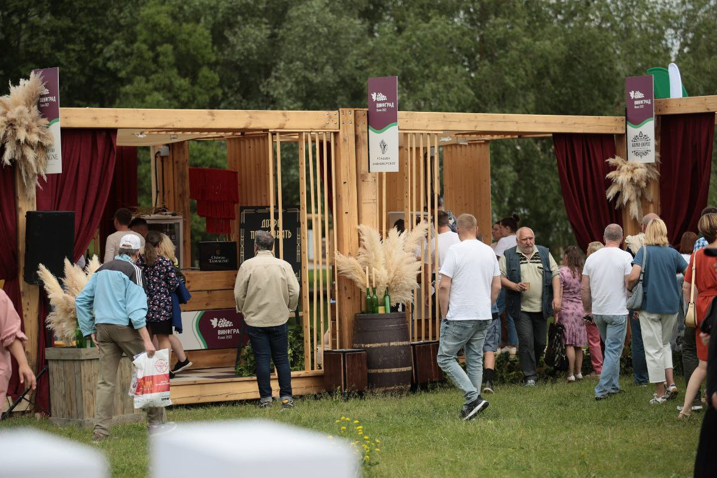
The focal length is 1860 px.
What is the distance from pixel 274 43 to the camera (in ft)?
149

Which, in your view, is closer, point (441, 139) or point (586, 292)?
point (586, 292)

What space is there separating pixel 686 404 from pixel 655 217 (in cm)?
260

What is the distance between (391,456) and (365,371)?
16.1 ft

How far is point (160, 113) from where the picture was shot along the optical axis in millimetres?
16936

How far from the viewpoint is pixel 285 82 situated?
40.6 m

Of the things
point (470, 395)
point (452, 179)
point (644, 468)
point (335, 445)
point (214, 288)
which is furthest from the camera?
point (452, 179)

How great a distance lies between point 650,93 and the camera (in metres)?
20.2

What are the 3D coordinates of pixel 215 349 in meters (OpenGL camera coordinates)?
(-1.57, -1.21, -20.40)

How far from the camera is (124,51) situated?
43.7 m

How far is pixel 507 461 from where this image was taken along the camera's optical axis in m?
12.3

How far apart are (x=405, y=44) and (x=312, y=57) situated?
109 inches

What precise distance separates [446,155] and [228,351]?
5.89 metres

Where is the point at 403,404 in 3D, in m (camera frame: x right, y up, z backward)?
(0.40, -1.47, -16.45)

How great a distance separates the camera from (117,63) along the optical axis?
141 ft

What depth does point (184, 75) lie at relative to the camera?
45875mm

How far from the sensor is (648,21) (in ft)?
125

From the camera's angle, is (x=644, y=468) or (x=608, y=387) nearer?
(x=644, y=468)

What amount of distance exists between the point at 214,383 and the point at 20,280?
213cm

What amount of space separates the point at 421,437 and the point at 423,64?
1007 inches

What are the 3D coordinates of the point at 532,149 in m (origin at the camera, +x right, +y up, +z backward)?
(3.50, 1.81, -37.49)

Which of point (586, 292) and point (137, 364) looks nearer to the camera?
point (137, 364)

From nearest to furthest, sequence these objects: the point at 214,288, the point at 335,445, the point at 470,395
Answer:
the point at 335,445 → the point at 470,395 → the point at 214,288
